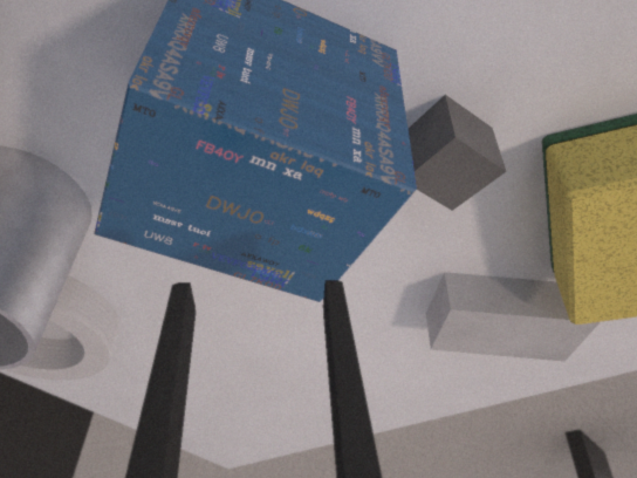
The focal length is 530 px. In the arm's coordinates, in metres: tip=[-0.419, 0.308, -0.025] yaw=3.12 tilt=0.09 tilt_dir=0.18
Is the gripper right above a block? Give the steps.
Block: at (453, 154)
Where the gripper would land: (268, 216)
Offset right in the image ~ 0.066 m
Offset up in the image ~ -0.015 m (measured parallel to the ground, though from here the point appears above the landing spot)
Image right, in the arm's axes = (cos(yaw), sin(yaw)) = (cos(3.12), sin(3.12)) = (-1.000, 0.022)
Image up, in the arm's axes = (-sin(yaw), cos(yaw)) = (-0.022, -1.000)
Move = offset right * image right + offset up * image up = 0.066 * (-1.000, 0.022) + (-0.015) * (-0.022, -1.000) = (-0.066, 0.016) m
Target = tip + move = (-0.419, 0.308) + (-0.066, 0.016) = (-0.485, 0.324) m
Distance to move = sqrt((-0.066)**2 + 0.016**2) = 0.068 m
Lined up (within 0.02 m)? 0.068 >= 0.02, so no
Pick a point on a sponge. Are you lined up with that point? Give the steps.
Sponge: at (603, 217)
Where the gripper would land: (268, 216)
Offset right in the image ~ 0.128 m
Offset up in the image ~ -0.035 m
Image right, in the arm's axes = (cos(yaw), sin(yaw)) = (cos(3.12), sin(3.12)) = (-1.000, 0.022)
Image up, in the arm's axes = (-sin(yaw), cos(yaw)) = (-0.022, -1.000)
Move = offset right * image right + offset up * image up = 0.128 * (-1.000, 0.022) + (-0.035) * (-0.022, -1.000) = (-0.127, 0.038) m
Target = tip + move = (-0.419, 0.308) + (-0.127, 0.038) = (-0.546, 0.346) m
Distance to move = sqrt((-0.127)**2 + 0.038**2) = 0.133 m
Lined up (within 0.02 m)? 0.133 >= 0.02, so no
